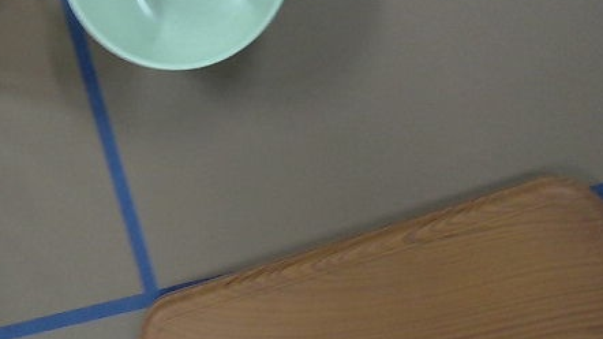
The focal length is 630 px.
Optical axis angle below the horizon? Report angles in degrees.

84

